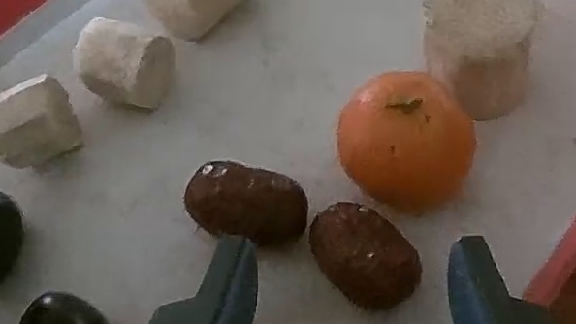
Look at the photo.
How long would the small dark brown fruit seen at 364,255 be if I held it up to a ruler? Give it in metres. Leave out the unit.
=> 0.029
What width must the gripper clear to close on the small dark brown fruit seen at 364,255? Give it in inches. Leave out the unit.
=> 0.8
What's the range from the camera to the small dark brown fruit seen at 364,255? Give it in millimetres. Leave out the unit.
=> 136
